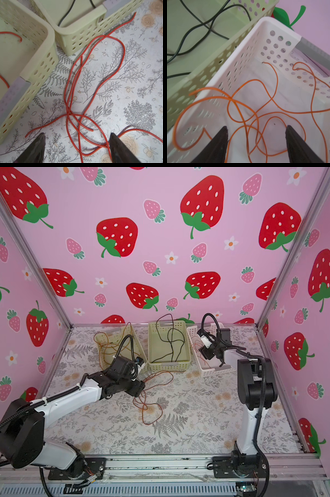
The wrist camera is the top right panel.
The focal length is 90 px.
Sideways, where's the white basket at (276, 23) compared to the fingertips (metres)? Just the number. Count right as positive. +0.031
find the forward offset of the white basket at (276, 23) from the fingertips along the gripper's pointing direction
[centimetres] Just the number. 9.3
